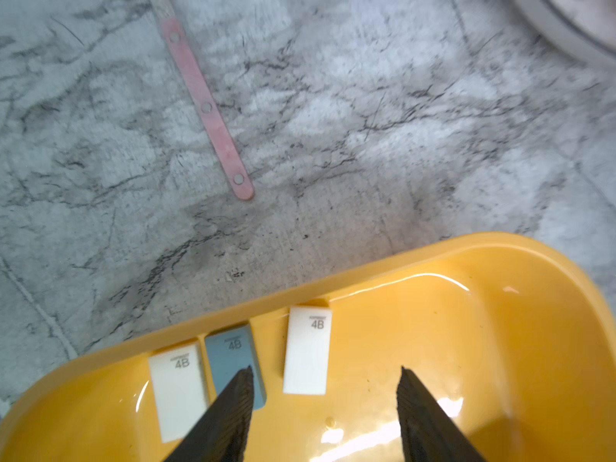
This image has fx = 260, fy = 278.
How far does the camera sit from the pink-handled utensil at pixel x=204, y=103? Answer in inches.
6.2 inches
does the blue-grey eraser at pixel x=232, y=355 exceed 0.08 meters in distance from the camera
yes
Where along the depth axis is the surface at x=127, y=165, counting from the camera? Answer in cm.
16.3 centimeters
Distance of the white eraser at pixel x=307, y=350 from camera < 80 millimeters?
no
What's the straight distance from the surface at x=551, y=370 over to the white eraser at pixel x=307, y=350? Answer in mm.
121 millimeters
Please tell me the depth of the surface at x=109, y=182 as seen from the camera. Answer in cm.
16.3 centimeters
